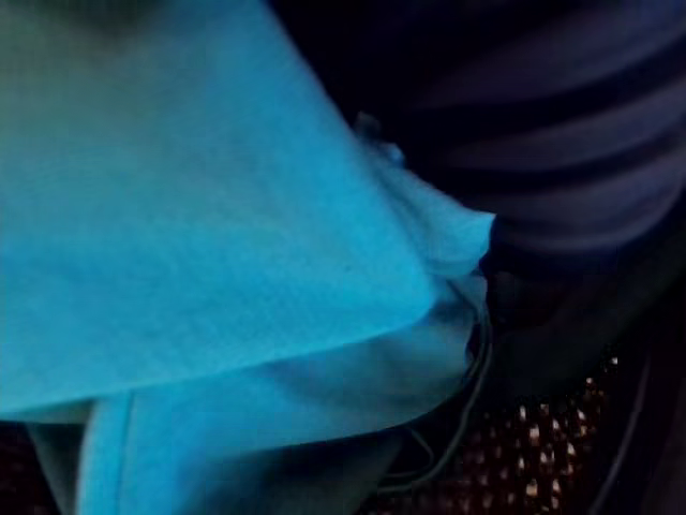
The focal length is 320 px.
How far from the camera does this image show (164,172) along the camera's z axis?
5.9cm

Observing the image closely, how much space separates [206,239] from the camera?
0.06 metres

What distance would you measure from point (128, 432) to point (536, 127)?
0.10 m

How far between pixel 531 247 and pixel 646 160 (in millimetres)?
27

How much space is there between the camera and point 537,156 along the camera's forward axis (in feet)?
0.22

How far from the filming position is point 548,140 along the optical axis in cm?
6.3

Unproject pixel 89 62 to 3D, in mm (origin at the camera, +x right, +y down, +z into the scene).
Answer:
(-44, -35, 55)

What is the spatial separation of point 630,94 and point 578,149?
11 millimetres

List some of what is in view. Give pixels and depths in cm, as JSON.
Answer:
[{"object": "teal cloth", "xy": [194, 215], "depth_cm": 5.9}]

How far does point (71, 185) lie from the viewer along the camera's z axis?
0.05 m

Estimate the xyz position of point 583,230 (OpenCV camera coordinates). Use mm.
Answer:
(54, -9, 76)

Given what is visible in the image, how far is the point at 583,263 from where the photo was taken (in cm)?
8.3

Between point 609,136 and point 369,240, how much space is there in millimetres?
48

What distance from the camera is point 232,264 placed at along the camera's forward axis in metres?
0.06

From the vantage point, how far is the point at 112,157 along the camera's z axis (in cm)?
5.6
